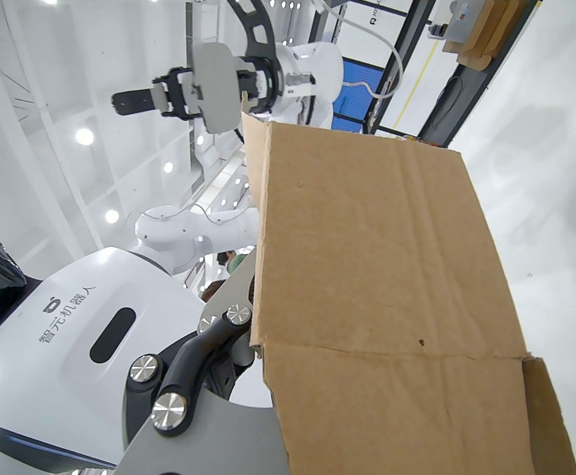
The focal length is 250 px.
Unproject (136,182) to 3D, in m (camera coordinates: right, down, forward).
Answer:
(-2.424, -0.879, 3.813)

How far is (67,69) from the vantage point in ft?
8.56

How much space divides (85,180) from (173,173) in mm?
1482

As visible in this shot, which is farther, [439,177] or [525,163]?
[525,163]

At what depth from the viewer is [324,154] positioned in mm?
84

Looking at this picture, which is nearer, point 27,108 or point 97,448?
point 97,448

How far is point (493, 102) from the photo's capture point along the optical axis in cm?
36.8

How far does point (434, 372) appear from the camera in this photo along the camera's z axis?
0.06m

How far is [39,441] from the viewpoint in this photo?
0.21m

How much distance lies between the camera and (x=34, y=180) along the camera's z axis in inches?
99.19

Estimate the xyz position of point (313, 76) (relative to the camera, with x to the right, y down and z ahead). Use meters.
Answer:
(0.030, -0.196, 0.298)

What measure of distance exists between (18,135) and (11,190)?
60.3 centimetres

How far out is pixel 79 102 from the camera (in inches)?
111.35

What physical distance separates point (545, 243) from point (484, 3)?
3.147 ft

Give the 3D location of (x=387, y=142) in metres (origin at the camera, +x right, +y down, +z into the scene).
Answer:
(0.035, -0.034, 0.090)

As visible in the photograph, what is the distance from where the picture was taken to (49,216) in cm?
274.2

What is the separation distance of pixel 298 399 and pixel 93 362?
0.32 meters

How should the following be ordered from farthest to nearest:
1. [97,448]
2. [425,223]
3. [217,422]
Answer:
1. [97,448]
2. [425,223]
3. [217,422]

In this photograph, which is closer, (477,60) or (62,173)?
(477,60)

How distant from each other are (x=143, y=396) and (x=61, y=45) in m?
4.15

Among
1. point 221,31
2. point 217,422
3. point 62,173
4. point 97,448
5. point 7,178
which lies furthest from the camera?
point 221,31

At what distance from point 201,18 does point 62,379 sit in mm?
5143

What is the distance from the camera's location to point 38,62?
2.35m
